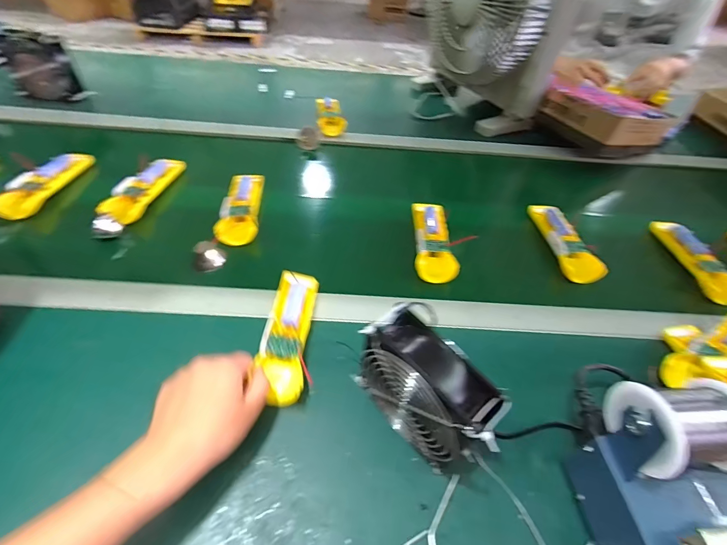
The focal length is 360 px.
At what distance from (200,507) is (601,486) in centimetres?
34.1

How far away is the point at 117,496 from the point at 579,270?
57.8 cm

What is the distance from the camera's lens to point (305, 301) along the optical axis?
0.44 meters

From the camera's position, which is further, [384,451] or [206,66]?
[206,66]

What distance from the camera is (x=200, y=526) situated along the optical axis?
1.014 ft

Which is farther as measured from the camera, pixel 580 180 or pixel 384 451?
pixel 580 180

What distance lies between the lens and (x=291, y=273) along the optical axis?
0.46 metres

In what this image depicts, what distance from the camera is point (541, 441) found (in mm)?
365

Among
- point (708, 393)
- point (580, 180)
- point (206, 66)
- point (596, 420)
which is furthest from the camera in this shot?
point (206, 66)

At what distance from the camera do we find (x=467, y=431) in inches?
10.43

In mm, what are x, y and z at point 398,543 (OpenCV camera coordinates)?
(30, 230, 309)

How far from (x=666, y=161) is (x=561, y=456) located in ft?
2.29

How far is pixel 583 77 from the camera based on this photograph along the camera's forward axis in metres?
0.98

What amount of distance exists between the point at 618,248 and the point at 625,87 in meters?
0.57

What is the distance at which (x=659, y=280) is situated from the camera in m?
0.58

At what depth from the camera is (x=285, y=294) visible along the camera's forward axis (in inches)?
17.47

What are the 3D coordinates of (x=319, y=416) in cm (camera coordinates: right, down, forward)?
(-4.6, 14.9, 37.8)

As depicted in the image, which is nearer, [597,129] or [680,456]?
[680,456]

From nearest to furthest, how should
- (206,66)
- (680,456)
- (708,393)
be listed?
(680,456)
(708,393)
(206,66)

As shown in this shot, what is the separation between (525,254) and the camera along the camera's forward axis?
0.62 m

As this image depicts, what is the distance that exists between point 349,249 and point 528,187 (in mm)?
490

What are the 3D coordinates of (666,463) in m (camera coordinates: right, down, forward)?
(0.210, 0.132, 0.253)

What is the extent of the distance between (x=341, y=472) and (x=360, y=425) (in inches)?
1.85
